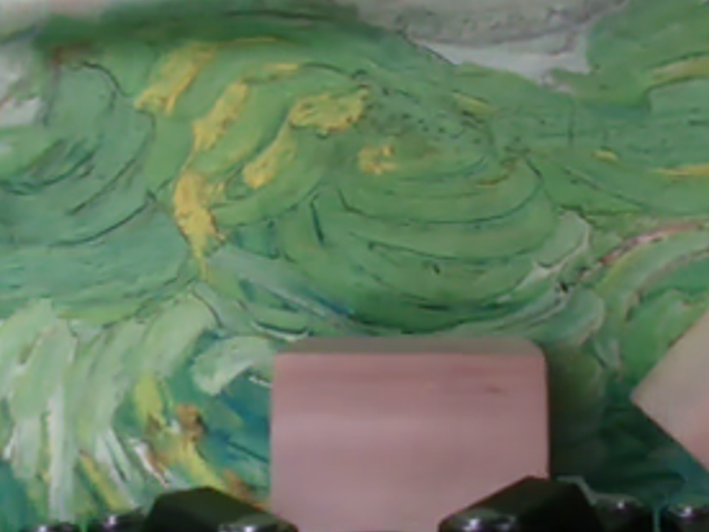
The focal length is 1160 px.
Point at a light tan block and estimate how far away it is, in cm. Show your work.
Location: (412, 438)
Opposite edges: (271, 438), (548, 438)
Span in the image = 548 - 271 = 277 px
Physical span: about 6.0 cm
Distance = focal length * physical span / span in the image = 1160 * 6.0 / 277 = 25.1 cm
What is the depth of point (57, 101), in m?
0.318
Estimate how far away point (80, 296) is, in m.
0.315
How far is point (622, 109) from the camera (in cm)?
31.0
